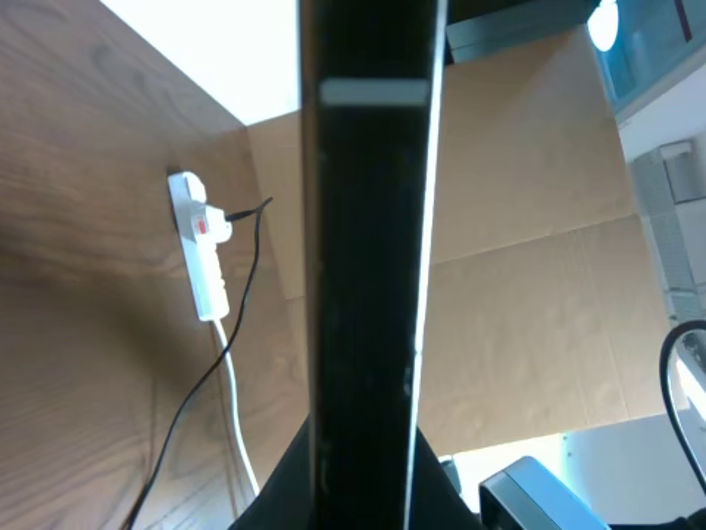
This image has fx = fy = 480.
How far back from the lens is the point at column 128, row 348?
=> about 486 millimeters
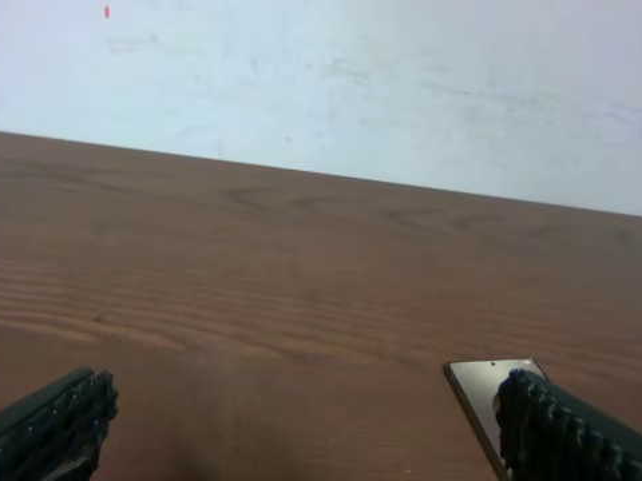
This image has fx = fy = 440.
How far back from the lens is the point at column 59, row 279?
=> about 343 millimeters
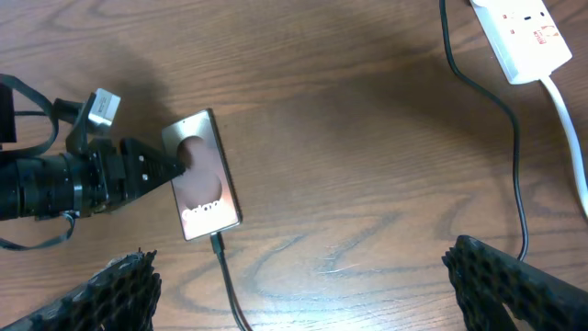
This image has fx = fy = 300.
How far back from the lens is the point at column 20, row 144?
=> about 457 millimeters
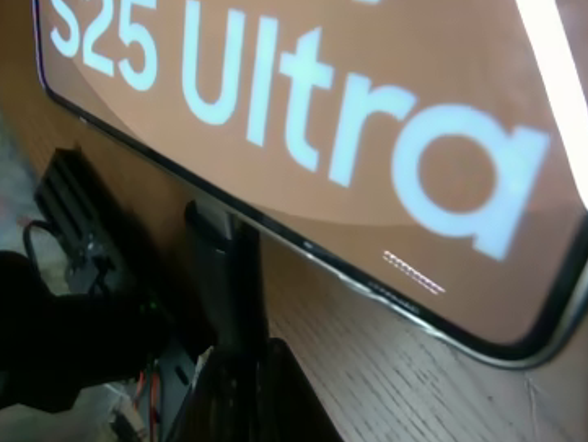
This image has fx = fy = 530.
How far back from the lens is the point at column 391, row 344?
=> about 304 millimeters
